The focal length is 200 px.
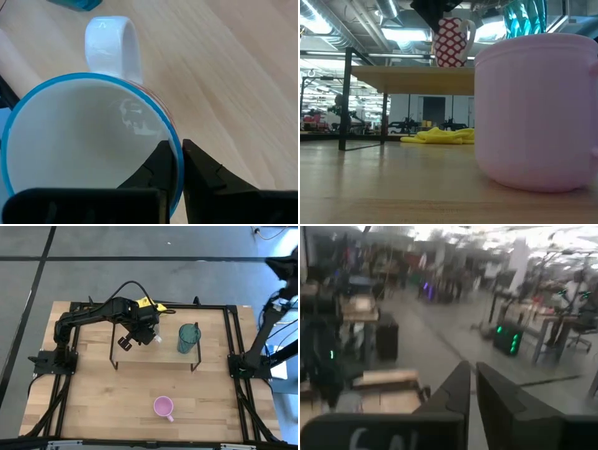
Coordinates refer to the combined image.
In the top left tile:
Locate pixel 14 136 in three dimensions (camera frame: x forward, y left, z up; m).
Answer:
(0.102, 0.067, -0.012)

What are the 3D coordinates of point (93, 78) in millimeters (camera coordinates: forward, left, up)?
(92, 25, 15)

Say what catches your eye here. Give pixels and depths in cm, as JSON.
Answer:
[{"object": "white handle", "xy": [112, 43], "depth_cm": 9.9}]

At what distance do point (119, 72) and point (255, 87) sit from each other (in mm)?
281

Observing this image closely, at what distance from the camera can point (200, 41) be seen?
1.081 ft

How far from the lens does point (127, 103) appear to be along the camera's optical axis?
0.419 feet

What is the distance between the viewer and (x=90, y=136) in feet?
0.435

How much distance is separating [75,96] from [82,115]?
1.5cm

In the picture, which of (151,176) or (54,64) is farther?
(54,64)

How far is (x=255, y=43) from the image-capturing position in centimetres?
30.4

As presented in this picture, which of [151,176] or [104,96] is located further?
[104,96]

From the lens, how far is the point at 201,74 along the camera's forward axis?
337mm

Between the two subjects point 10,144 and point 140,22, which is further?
point 140,22

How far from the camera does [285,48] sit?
0.292 m

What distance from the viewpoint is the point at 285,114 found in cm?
30.5

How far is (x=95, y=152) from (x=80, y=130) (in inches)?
0.71

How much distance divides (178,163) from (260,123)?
0.284 meters

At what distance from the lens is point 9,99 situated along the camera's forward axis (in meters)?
0.464
